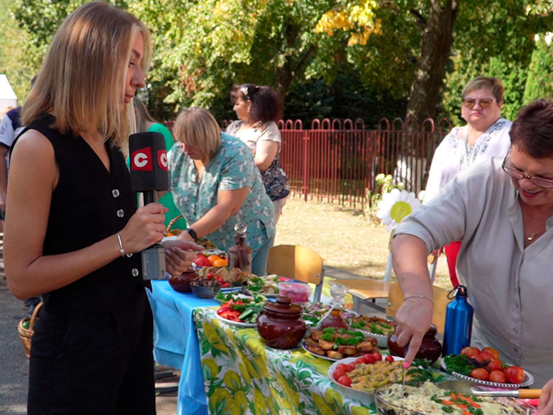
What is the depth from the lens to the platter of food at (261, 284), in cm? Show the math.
Edge pixels: (246, 282), (280, 282)
Real size parallel to the image plane: about 17.4 cm
Apparent size = 280 - 246 = 34 px
Focal length: about 650 px
Distance = focal length * real size / apparent size = 650 * 17.4 / 34 = 332.6 cm
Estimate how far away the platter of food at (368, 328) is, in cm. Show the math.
Edge pixels: (345, 314), (392, 333)
Real size parallel to the image plane: about 20.0 cm
Apparent size = sqrt((392 - 345)^2 + (333 - 314)^2) = 51 px
Distance = focal length * real size / apparent size = 650 * 20.0 / 51 = 254.9 cm
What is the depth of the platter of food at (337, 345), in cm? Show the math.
Edge pixels: (304, 340), (378, 347)
Real size parallel to the image plane: about 26.5 cm
Apparent size = sqrt((378 - 304)^2 + (347 - 340)^2) = 74 px
Distance = focal length * real size / apparent size = 650 * 26.5 / 74 = 232.8 cm
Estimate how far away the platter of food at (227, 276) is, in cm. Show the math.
Edge pixels: (196, 272), (249, 280)
Real size parallel to the image plane: about 27.8 cm
Apparent size = sqrt((249 - 196)^2 + (280 - 272)^2) = 54 px
Distance = focal length * real size / apparent size = 650 * 27.8 / 54 = 334.6 cm
